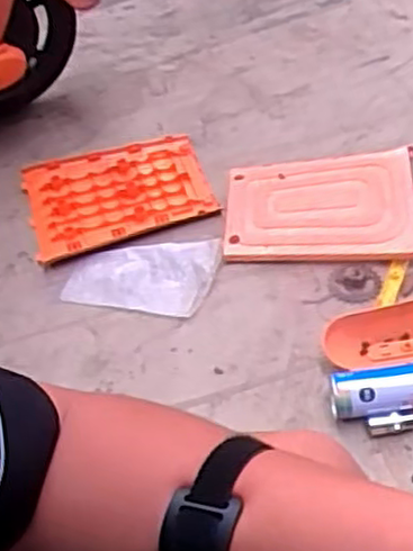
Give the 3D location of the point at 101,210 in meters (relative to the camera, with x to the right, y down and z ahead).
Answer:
(-0.192, -0.117, 1.458)

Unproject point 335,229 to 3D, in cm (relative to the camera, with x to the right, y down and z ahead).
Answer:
(22.9, -8.0, 136.0)

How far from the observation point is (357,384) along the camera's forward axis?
3.559 feet

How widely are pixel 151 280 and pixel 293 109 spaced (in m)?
0.544

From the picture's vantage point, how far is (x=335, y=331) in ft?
3.948

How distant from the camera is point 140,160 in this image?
1539 millimetres

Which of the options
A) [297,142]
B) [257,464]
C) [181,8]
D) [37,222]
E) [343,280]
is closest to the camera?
[257,464]

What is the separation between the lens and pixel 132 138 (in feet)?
5.327

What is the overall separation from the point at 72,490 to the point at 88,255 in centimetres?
100.4

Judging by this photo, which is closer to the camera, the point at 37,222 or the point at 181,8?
the point at 37,222

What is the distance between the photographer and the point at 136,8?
6.386ft

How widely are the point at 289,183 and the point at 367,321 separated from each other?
1.187 feet

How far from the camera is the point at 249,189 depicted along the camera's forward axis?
1465mm

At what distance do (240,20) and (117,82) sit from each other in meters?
0.355

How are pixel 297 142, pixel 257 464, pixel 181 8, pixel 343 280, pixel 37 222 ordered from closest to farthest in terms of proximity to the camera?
pixel 257 464 < pixel 343 280 < pixel 37 222 < pixel 297 142 < pixel 181 8

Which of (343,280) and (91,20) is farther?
(91,20)

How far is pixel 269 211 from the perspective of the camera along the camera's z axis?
1406 mm

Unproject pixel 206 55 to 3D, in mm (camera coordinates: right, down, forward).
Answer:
(3, -502, 1833)

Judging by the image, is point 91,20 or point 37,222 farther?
point 91,20

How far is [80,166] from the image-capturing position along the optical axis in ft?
5.043

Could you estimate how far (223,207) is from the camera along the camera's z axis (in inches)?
57.04

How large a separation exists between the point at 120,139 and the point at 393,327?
28.50 inches

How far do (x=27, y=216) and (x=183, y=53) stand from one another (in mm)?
599
